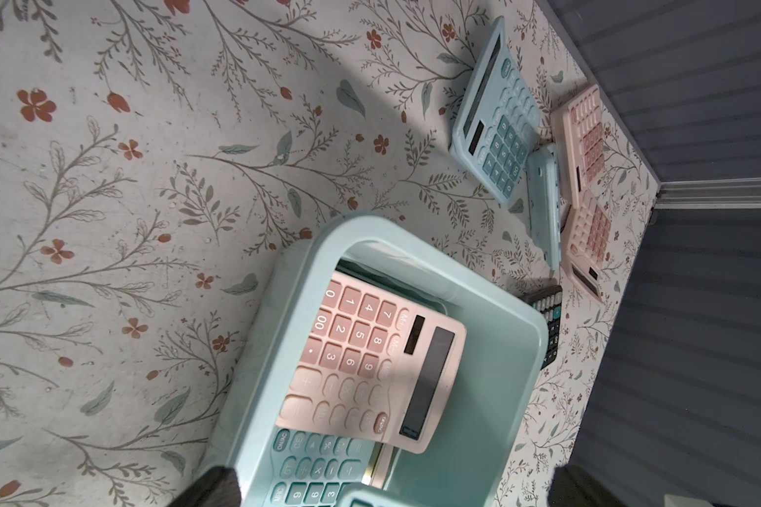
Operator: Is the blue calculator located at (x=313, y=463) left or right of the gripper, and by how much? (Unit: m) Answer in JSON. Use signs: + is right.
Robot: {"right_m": -0.065}
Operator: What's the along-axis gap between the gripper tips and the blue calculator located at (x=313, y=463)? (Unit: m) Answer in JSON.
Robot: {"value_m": 0.131}
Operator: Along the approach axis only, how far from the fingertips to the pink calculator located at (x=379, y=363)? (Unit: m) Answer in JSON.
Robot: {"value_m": 0.160}
